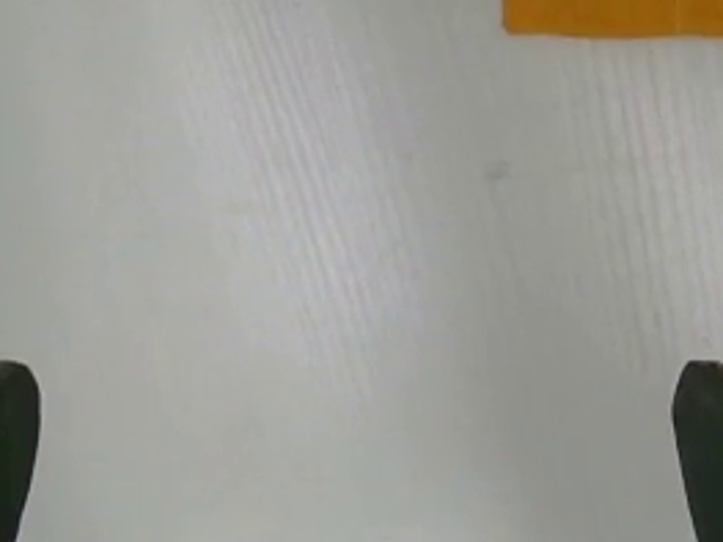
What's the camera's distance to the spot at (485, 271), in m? 0.339m or so.
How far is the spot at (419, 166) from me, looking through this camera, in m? Roughly 0.335m from the viewpoint.
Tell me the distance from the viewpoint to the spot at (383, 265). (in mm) Looks like 353mm.
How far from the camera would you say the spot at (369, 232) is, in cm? Depth: 35.0cm.
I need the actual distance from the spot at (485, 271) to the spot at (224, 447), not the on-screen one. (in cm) About 13.6cm.
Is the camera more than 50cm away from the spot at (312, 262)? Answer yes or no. No
